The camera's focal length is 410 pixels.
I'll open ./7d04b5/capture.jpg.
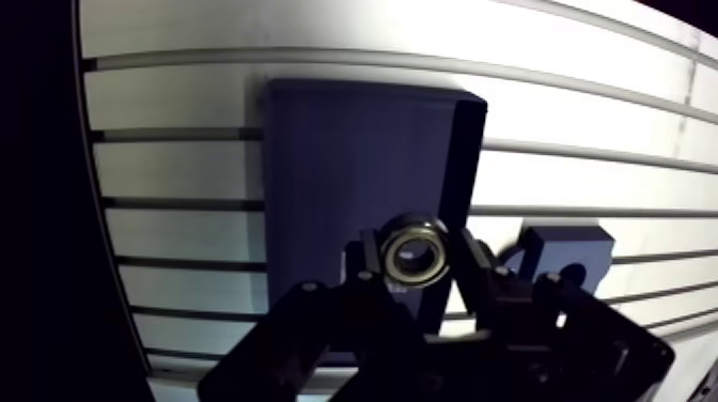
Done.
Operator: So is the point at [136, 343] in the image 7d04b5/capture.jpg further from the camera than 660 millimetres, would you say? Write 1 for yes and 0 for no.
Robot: 0
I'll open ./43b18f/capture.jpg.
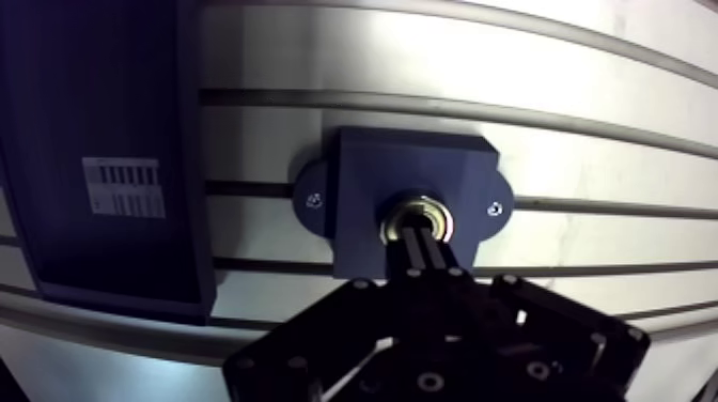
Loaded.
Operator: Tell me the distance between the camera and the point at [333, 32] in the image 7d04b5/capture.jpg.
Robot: Estimated at 224 millimetres.
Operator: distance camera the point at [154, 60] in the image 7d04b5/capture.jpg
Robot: It's 229 millimetres away.
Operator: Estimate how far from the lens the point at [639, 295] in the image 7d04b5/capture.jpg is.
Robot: The point at [639, 295] in the image 7d04b5/capture.jpg sits about 348 millimetres away.
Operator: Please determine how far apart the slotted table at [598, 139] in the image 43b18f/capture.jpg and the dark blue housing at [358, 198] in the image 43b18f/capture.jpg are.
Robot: Somewhere around 146 millimetres.
